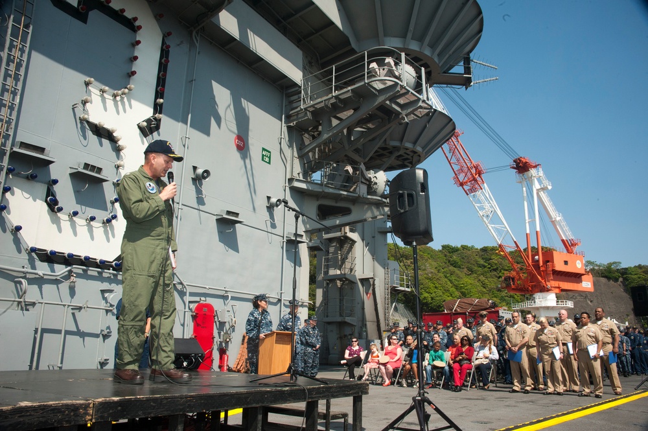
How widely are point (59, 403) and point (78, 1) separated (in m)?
9.21

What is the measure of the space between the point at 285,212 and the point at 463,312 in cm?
1334

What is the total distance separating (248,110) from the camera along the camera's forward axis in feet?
41.4

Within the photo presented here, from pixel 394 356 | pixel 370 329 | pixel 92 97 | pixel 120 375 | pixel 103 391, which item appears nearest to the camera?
pixel 103 391

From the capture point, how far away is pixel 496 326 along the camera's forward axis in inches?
575

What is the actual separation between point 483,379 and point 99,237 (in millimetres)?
9298

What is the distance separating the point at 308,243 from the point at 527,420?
9.04m

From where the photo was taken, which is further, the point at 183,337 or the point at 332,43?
the point at 332,43

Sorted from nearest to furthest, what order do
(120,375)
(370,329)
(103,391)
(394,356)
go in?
1. (103,391)
2. (120,375)
3. (394,356)
4. (370,329)

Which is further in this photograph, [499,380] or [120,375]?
[499,380]

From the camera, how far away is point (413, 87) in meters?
14.2

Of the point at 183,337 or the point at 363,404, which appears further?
the point at 183,337

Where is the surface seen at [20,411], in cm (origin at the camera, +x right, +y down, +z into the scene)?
(-131, 84, 186)

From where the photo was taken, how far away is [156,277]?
3.37 meters

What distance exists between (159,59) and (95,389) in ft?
30.9

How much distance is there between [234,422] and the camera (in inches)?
211

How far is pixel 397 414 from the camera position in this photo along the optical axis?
6082 millimetres

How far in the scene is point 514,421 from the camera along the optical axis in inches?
209

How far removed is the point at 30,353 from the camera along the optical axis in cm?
693

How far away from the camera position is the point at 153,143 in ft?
11.8

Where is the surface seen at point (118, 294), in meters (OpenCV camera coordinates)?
(-4.04, 1.56, 8.49)

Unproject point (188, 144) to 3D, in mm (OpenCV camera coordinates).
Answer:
(-3369, -1753, 10703)

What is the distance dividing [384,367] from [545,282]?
34.5 metres
